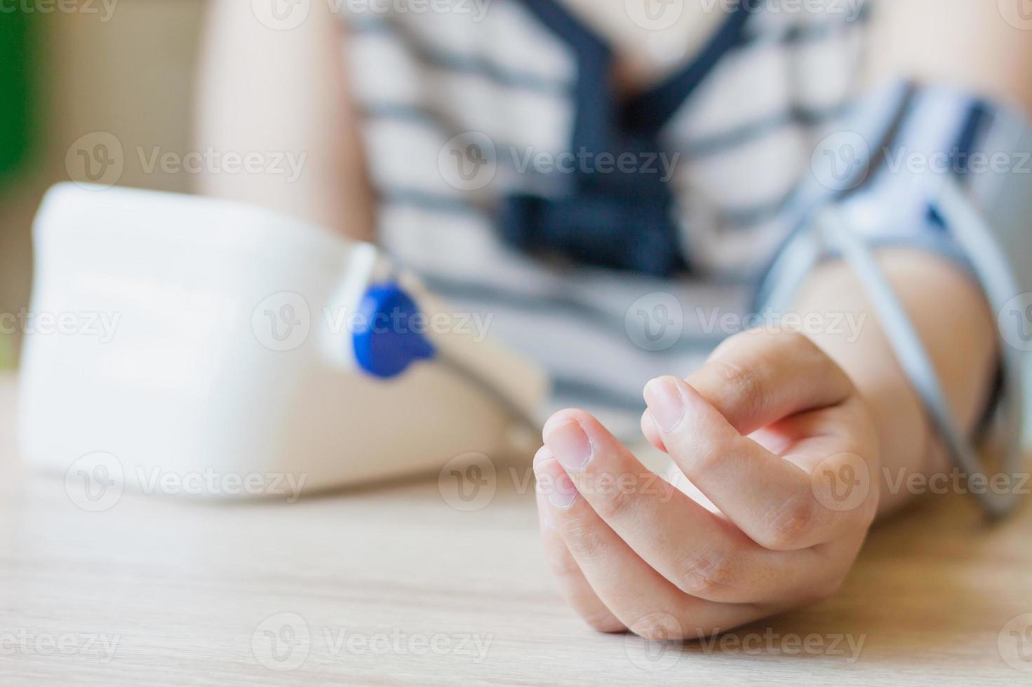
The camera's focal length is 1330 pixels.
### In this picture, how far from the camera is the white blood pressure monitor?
15.3 inches

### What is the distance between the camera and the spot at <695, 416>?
11.0 inches

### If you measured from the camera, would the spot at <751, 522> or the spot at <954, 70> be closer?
The spot at <751, 522>

